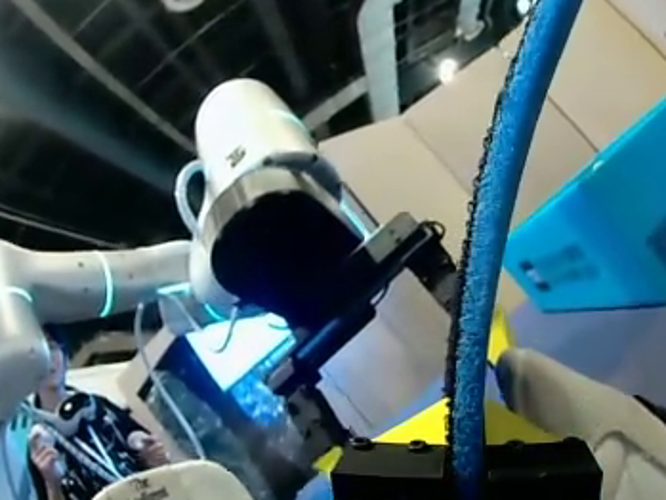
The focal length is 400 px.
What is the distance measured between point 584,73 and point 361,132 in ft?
4.77

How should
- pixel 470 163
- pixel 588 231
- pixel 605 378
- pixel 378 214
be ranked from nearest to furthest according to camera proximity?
pixel 605 378, pixel 588 231, pixel 378 214, pixel 470 163

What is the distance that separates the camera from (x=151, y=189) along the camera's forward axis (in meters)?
5.07

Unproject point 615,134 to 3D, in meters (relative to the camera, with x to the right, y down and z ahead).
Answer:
(1.670, -0.742, 1.936)

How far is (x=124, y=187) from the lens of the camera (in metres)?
4.73

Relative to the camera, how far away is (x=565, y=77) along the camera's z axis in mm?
2041

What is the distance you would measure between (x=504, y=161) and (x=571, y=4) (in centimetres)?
3.4

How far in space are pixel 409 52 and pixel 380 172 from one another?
4373 millimetres

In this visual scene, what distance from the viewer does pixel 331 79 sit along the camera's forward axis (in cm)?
537.3

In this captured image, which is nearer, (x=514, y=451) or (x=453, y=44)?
(x=514, y=451)

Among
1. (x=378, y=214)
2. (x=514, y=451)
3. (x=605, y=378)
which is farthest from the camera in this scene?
(x=378, y=214)

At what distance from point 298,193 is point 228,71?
493.7 centimetres

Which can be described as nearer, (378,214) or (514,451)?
(514,451)

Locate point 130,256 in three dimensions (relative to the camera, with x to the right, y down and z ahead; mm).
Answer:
(-350, 10, 622)

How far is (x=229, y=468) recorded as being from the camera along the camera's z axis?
2207 millimetres

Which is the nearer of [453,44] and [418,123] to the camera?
[418,123]

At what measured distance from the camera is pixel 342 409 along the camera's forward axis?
2053mm

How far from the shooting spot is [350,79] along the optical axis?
217.79 inches

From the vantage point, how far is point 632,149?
0.28 meters

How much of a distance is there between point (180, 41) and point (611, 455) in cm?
473.5

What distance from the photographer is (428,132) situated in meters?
2.33

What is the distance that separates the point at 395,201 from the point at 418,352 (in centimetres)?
77.0

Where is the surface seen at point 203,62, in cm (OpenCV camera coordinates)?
(-165.6, -208.7, 416.4)
